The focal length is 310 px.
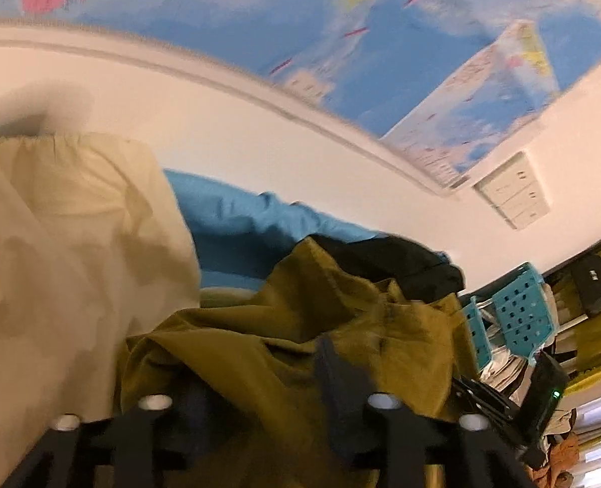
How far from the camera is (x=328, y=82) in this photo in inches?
7.92

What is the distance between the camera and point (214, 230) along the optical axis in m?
0.284

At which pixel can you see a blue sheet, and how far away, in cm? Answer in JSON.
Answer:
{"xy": [246, 222], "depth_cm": 30.3}

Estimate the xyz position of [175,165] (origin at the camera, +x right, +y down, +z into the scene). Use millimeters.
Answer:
(-106, -70, 245)

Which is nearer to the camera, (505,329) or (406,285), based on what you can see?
(406,285)

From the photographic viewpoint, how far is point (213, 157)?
9.84 inches

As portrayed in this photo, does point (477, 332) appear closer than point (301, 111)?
No

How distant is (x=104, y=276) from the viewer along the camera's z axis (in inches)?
5.99

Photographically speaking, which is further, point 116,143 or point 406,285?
point 406,285

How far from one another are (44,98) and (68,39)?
52mm

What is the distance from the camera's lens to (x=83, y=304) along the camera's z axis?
13.3cm

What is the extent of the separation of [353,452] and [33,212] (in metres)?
0.193

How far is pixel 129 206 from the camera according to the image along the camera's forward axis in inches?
7.31

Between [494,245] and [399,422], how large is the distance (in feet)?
2.008

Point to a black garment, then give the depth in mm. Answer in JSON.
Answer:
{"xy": [392, 258], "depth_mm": 407}

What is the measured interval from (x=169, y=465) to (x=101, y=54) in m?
0.210

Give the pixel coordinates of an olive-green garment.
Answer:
[266, 323]

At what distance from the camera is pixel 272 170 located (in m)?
0.281

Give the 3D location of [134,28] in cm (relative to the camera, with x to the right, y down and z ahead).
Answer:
(-9.0, -12.9, 12.7)

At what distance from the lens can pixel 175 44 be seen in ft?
0.484
